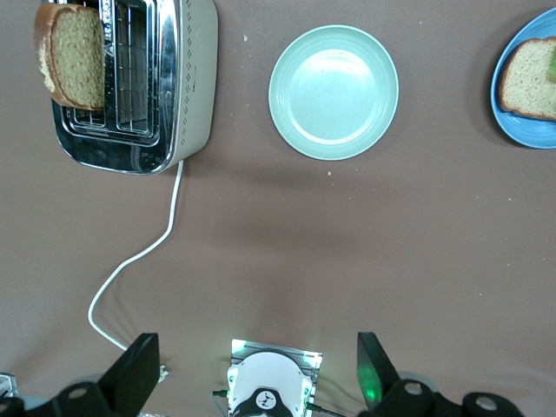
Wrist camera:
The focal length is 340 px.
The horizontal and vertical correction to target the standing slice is 211 millimeters to the left and 211 millimeters up.
